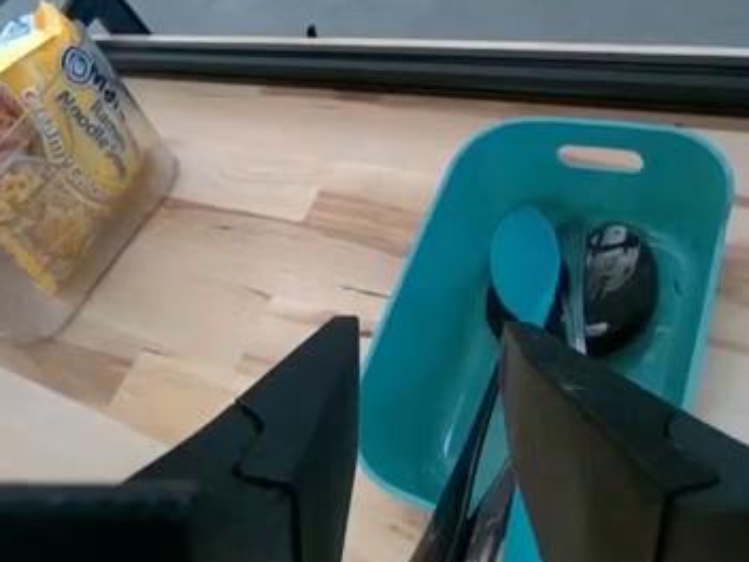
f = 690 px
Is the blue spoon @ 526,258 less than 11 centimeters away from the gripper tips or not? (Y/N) N
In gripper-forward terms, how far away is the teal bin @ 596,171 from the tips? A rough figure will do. The teal bin @ 596,171: 18 centimeters.
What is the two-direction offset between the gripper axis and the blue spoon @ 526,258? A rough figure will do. The gripper should go 5 centimeters to the right and 6 centimeters down.
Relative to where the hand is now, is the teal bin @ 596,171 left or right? Looks like right.
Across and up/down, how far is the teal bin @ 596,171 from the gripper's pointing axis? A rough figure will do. The alignment correction needed for the teal bin @ 596,171 in the tool frame is 8 centimeters to the right and 2 centimeters down.
